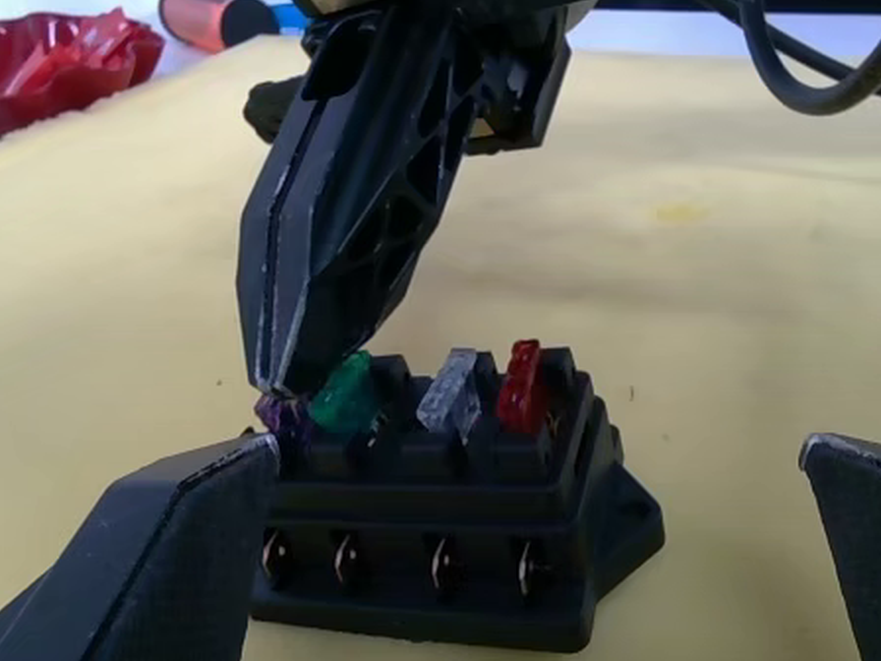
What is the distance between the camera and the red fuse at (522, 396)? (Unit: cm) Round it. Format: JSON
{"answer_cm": 13}

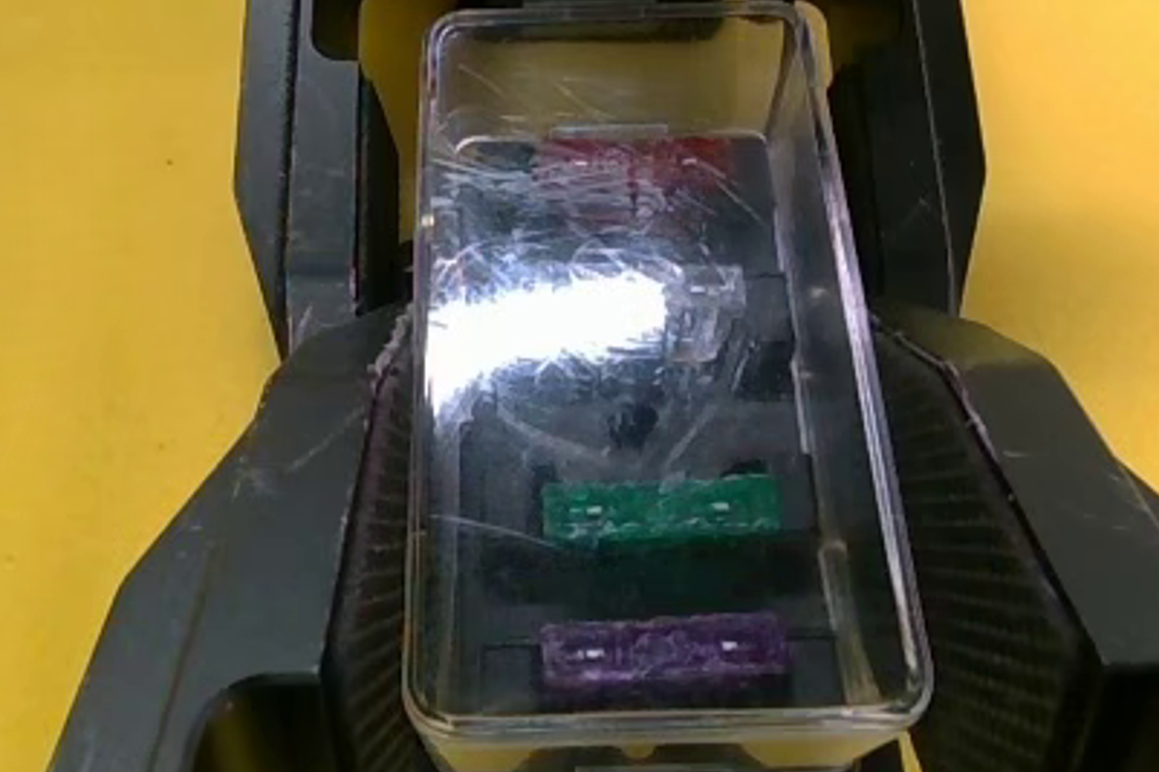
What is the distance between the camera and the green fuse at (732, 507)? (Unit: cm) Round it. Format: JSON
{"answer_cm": 8}

